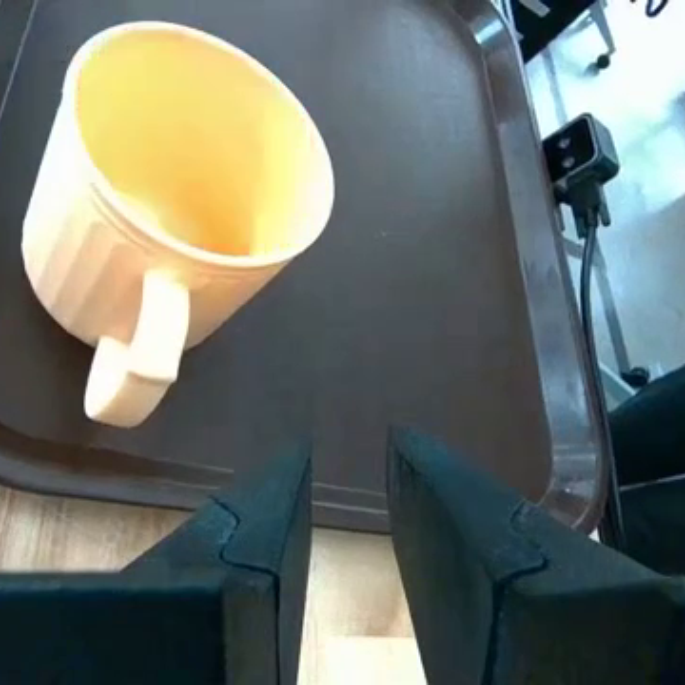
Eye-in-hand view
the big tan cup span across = 7.0 cm
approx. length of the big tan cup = 10.5 cm
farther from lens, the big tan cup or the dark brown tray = the dark brown tray
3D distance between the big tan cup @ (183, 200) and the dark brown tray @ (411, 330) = 15.2 cm
